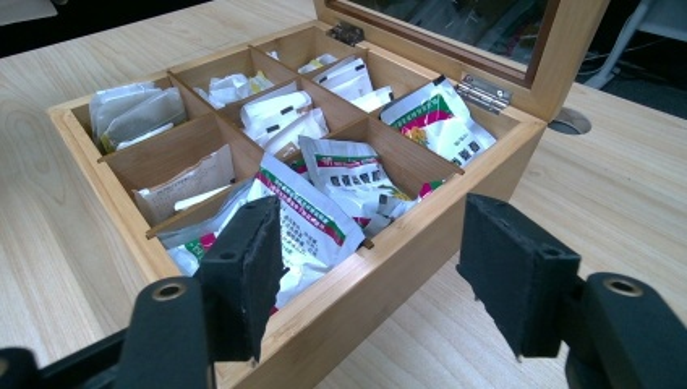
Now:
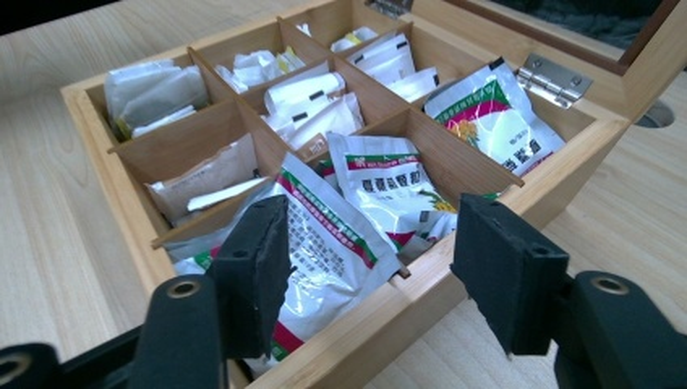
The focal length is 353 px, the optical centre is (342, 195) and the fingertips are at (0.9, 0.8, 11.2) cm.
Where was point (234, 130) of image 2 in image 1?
[213, 142]
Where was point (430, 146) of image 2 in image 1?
[387, 149]
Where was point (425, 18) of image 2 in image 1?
[378, 45]
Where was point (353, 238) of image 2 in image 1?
[324, 221]
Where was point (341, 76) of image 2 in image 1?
[308, 94]
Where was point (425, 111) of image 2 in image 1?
[381, 118]
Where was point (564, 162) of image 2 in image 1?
[495, 155]
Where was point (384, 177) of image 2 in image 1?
[349, 175]
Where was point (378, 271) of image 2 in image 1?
[346, 246]
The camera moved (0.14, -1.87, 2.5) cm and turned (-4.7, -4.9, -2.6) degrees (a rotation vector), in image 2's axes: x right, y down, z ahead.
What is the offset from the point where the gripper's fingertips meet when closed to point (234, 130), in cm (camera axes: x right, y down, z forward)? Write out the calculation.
Match in image 1: (213, 142)
Lens distortion: small
With the camera's turn undone = (213, 142) rotated by (4.7, 4.9, 2.6) degrees = (248, 109)
Disparity in y = 109 - 130 = -21 px
Pixels from centre = 109 - 195 = -86 px
Depth = (focal length * move down - pixels from centre * move ahead) / disparity = (353 * (-1.87) - (-86) * 2.5) / (-21) = (-660.11 - (-215)) / (-21) = -445.11 / (-21) = 21.2 cm
Right of the camera = (x - centre x) * depth / focal length = (234 - 342) * 21.2 / 353 = -6.5 cm
Down from the camera = (y - centre y) * depth / focal length = (130 - 195) * 21.2 / 353 = -3.9 cm
From the fingertips = (right, down, depth) - fingertips = (-6.5, -3.9, 21.2) - (0.9, 0.8, 11.2) = (-7.4, -4.7, 10.0) cm
Between the fingers? no
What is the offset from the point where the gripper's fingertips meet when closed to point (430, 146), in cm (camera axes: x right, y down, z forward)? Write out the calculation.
Match in image 1: (387, 149)
Lens distortion: small
With the camera's turn undone = (387, 149) rotated by (4.7, 4.9, 2.6) degrees = (422, 121)
Disparity in y = 121 - 146 = -25 px
Pixels from centre = 121 - 195 = -74 px
Depth = (focal length * move down - pixels from centre * move ahead) / disparity = (353 * (-1.87) - (-74) * 2.5) / (-25) = (-660.11 - (-185)) / (-25) = -475.11 / (-25) = 19.0 cm
Right of the camera = (x - centre x) * depth / focal length = (430 - 342) * 19.0 / 353 = 4.7 cm
Down from the camera = (y - centre y) * depth / focal length = (146 - 195) * 19.0 / 353 = -2.6 cm
From the fingertips = (right, down, depth) - fingertips = (4.7, -2.6, 19.0) - (0.9, 0.8, 11.2) = (3.8, -3.4, 7.8) cm
Between the fingers? no
